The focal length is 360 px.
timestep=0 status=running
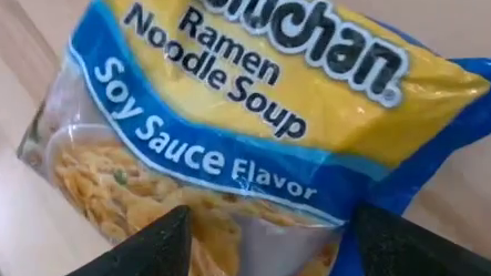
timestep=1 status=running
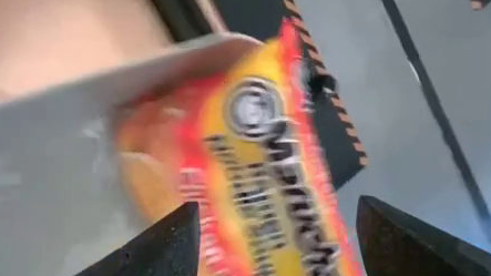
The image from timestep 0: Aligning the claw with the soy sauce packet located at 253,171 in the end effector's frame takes 0.008 metres left and 0.019 metres up.
